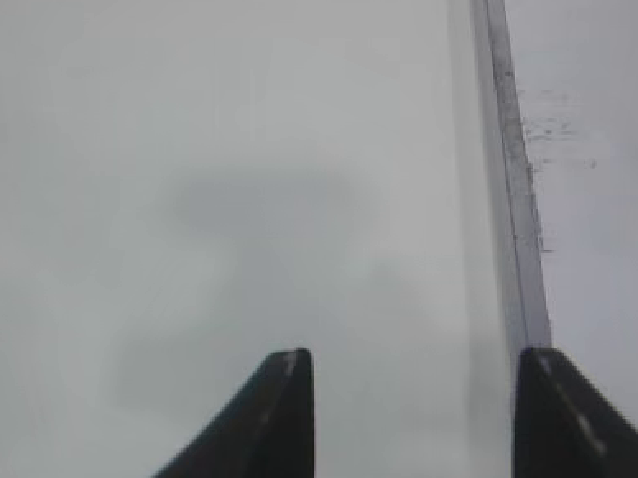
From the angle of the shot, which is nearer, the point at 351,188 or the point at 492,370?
the point at 492,370

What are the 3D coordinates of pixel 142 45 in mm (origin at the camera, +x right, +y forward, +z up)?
(-102, 476, 112)

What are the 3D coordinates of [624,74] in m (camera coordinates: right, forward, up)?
(0.162, 0.415, 0.088)

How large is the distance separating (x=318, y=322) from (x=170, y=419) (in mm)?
70

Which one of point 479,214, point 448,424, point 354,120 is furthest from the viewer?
point 354,120

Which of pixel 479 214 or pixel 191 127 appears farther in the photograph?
pixel 191 127

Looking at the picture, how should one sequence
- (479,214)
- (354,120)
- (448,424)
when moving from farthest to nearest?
(354,120), (479,214), (448,424)

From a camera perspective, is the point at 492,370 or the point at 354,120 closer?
the point at 492,370

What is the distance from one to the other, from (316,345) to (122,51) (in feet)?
0.75

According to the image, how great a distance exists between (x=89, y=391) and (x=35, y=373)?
2.6 cm

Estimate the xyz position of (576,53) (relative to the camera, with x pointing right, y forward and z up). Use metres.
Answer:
(0.141, 0.429, 0.102)

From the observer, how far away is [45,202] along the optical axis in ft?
1.34

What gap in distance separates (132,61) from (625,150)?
10.85 inches

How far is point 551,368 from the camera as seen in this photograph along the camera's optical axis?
0.11 m

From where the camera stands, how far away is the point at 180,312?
36.3cm

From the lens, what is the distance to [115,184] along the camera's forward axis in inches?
16.24

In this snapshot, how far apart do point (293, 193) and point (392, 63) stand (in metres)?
0.10

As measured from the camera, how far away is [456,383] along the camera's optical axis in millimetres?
326

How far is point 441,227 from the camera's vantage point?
14.76 inches

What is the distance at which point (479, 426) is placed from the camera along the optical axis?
1.030 ft

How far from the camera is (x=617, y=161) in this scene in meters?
0.38

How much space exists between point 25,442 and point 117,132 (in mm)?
169

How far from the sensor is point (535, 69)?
1.395 feet
